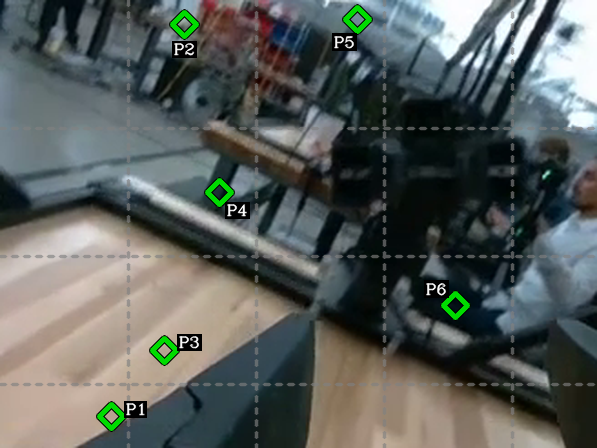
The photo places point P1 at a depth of 42 cm.
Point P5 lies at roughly 460 cm from the camera.
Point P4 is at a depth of 184 cm.
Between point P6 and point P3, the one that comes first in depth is point P3.
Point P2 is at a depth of 507 cm.
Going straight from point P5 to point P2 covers 145 cm.
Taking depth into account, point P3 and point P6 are 172 cm apart.
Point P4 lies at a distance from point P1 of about 144 cm.
